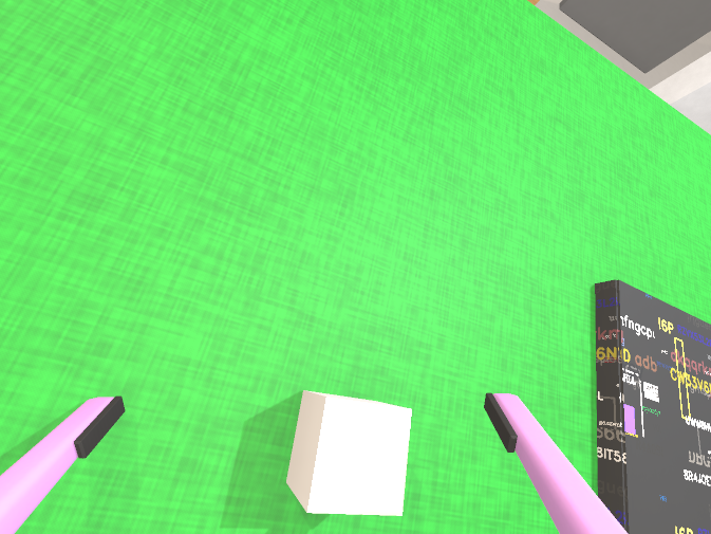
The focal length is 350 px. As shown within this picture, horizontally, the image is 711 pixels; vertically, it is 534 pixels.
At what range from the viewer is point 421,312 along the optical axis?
5.28 inches

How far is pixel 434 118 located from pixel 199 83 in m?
0.10

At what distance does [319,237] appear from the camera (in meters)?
0.12

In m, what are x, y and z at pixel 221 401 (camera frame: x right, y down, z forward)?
(-0.038, 0.038, 0.101)

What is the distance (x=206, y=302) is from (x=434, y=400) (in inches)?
3.35

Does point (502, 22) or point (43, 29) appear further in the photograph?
point (502, 22)

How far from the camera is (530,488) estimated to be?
0.13 m

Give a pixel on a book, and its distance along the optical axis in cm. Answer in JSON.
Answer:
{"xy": [665, 421], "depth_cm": 15.6}

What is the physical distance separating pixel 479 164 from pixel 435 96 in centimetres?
3.8

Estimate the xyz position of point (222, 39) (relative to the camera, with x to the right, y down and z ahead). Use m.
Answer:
(-0.050, -0.085, 0.130)

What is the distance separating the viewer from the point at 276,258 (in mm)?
117

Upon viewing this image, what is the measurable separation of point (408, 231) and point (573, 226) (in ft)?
0.33

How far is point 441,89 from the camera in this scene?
169mm

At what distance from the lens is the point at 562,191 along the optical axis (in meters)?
0.19

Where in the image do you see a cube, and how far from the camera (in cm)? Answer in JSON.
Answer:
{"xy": [350, 456], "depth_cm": 8.7}

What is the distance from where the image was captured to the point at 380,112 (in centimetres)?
15.1

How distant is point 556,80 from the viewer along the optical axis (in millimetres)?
211

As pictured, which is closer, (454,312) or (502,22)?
(454,312)

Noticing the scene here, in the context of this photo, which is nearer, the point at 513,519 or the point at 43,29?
the point at 43,29
